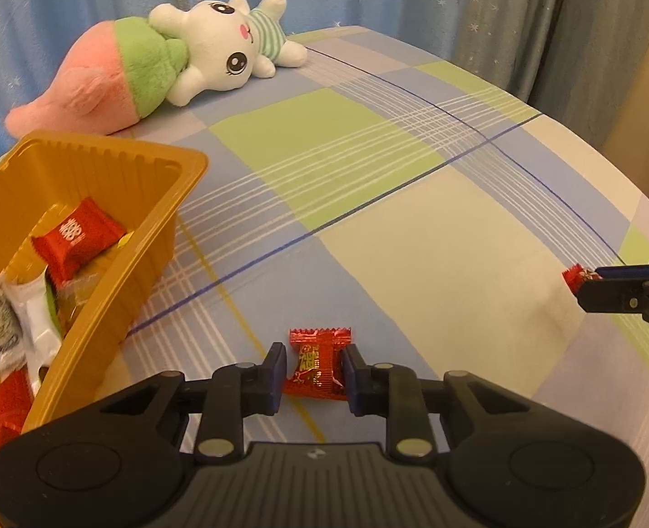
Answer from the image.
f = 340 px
> which of point [332, 107] and point [593, 325] does the camera see from farther away
Point [332, 107]
> Looking at this photo, what's the depth of point [341, 324]? In millimetres, please.
Roughly 192 millimeters
> Quick one: point [545, 173] or point [337, 496], which is farther out from the camera?
Point [545, 173]
